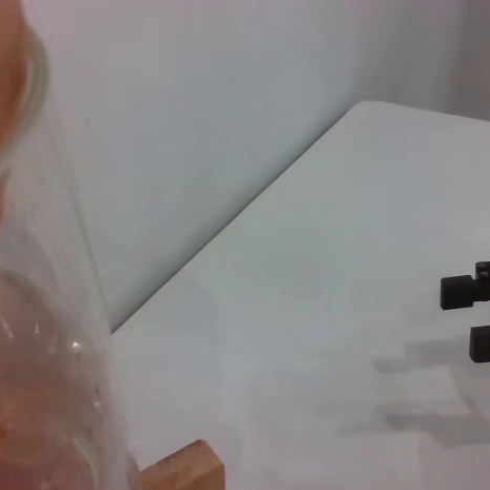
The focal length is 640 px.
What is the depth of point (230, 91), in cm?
56.0
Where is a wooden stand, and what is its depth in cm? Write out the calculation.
Pixel: (188, 478)
Endpoints: (141, 473), (223, 473)
Size in the image = 223 − 141 = 82 px
Physical size ≈ 3.0 cm
Depth = focal length × physical size / size in the image = 640 × 3.0 / 82 = 23.4 cm
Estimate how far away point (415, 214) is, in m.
0.62
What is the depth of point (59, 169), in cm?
42.6
